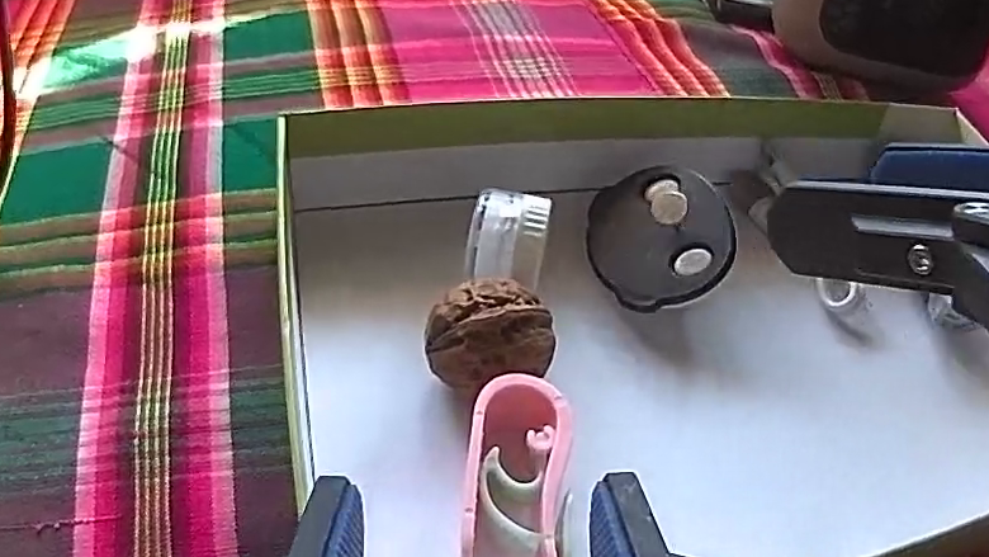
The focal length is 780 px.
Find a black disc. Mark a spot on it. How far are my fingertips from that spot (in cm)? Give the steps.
Where the fingertips would meet: at (472, 502), depth ≈ 13.1 cm
Black disc: at (662, 239), depth ≈ 20.6 cm
Ahead = object depth − fingertip depth = 20.6 − 13.1 = 7.5 cm
Right of the fingertips ≈ 5.1 cm
Down from the fingertips ≈ -5.1 cm
Total distance = √(ahead² + right² + down²) = √(7.5² + 5.1² + (-5.1)²) = 10.4 cm
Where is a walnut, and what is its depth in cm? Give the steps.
Pixel: (487, 330)
Edge pixels: (426, 357), (550, 312)
Span in the image = √((550 − 426)² + (357 − 312)²) = 132 px
Actual span ≈ 3.0 cm
Depth = focal length × actual span ÷ span in the image = 780 × 3.0 ÷ 132 = 17.7 cm
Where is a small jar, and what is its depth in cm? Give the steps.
Pixel: (510, 230)
Edge pixels: (468, 232), (545, 245)
Span in the image = √((545 − 468)² + (245 − 232)²) = 78 px
Actual span ≈ 1.9 cm
Depth = focal length × actual span ÷ span in the image = 780 × 1.9 ÷ 78 = 19.0 cm
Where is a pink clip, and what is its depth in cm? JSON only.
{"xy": [516, 495], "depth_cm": 15.7}
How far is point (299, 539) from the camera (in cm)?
10.1
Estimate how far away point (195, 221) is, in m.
0.221
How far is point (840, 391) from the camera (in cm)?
19.8
